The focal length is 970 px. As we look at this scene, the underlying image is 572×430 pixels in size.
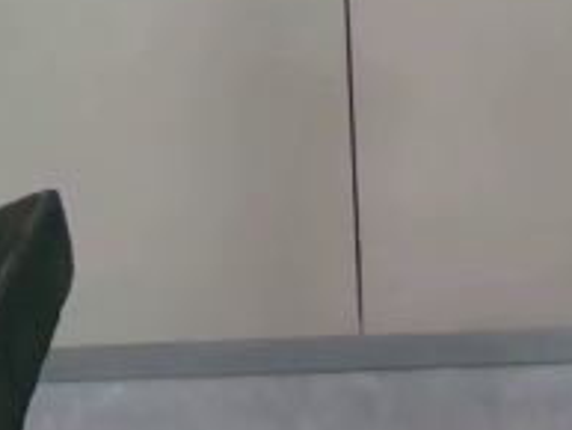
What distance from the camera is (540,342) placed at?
3.104 feet

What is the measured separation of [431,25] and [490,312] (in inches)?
12.07

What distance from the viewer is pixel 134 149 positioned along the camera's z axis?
733 millimetres

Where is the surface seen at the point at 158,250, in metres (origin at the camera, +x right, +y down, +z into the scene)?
(-0.102, 0.029, 0.805)

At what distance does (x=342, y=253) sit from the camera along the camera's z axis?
807 millimetres

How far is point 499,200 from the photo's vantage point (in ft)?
2.497

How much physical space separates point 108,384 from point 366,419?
26.5 cm

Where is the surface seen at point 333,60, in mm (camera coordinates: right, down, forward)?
(35, -107, 676)

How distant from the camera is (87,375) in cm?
99.3

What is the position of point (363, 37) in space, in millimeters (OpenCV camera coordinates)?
(55, -121, 663)

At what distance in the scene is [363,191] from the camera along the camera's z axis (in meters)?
0.757

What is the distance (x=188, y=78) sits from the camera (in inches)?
27.12

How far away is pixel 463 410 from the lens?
0.932 m

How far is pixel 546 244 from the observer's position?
794 mm
